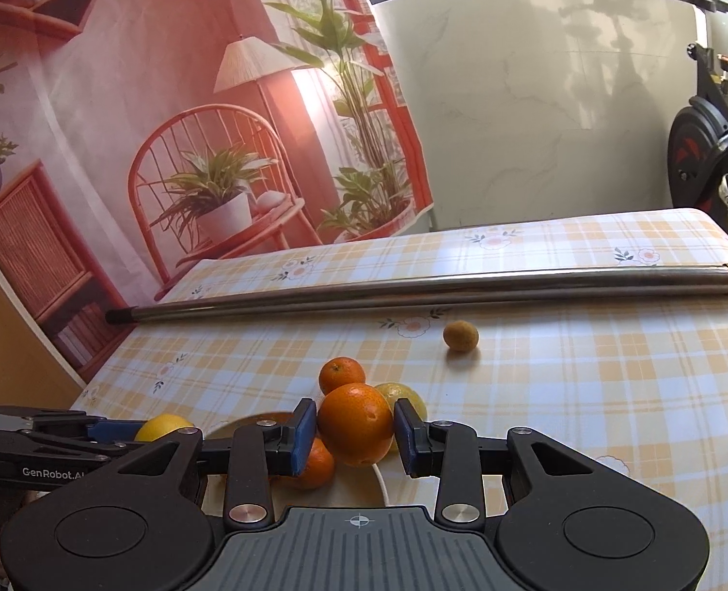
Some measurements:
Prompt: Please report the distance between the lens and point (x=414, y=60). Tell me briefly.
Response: 111.1 cm from the camera.

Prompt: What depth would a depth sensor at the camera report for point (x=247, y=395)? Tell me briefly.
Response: About 33.5 cm from the camera.

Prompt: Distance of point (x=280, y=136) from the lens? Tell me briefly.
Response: It's about 86.3 cm away.

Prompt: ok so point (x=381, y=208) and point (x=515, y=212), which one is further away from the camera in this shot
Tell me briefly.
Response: It's point (x=515, y=212).

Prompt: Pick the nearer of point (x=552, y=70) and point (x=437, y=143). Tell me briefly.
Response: Going with point (x=552, y=70).

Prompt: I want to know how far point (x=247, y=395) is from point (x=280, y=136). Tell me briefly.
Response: Around 74.4 cm, point to point.

